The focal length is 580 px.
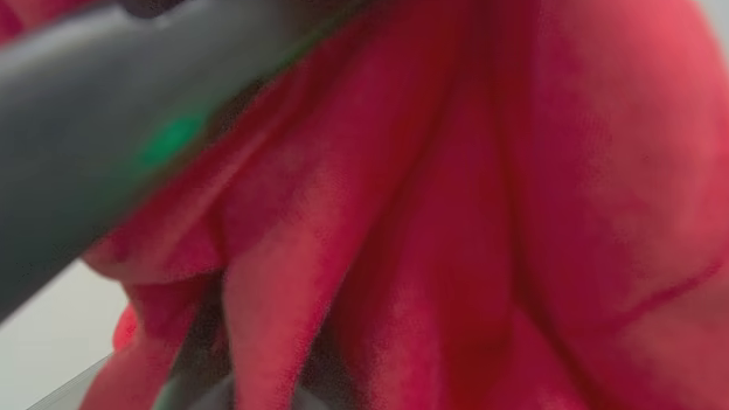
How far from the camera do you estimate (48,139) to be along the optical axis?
52 mm

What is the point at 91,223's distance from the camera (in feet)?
0.183

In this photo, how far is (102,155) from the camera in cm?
5.5

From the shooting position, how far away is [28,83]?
5.2 centimetres

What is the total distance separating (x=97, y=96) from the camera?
5.5 cm
